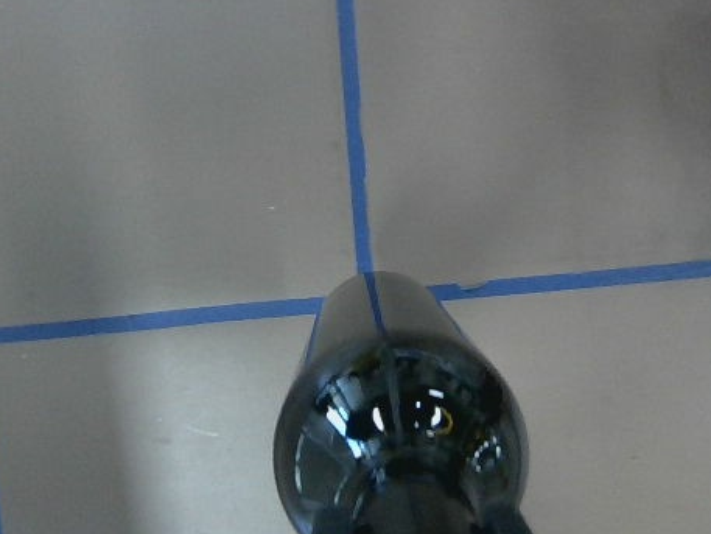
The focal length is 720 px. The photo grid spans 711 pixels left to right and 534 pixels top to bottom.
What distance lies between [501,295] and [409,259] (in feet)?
0.192

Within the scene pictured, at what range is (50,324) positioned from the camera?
43.8cm

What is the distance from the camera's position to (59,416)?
1.448ft

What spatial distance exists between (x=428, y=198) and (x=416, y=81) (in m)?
0.068

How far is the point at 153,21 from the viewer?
424mm

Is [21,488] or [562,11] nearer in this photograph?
[562,11]

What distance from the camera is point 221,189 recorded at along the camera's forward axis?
0.430m

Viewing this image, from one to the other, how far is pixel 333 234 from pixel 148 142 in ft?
0.398

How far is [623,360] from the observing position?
42.9cm

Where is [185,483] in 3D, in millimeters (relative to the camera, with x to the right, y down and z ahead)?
(-104, 133, 442)

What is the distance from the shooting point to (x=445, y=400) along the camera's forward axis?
193 millimetres

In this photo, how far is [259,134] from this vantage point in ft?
1.400

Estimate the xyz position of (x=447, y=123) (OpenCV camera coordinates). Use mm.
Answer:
(53, -83, 423)

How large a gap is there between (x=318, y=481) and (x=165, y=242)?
0.885 feet

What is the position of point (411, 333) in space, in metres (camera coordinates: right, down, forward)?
(0.016, 0.020, 0.210)

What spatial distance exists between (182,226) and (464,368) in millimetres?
271

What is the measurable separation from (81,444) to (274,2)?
0.288 m

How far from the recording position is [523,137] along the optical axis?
0.423m

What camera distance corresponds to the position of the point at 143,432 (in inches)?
17.34
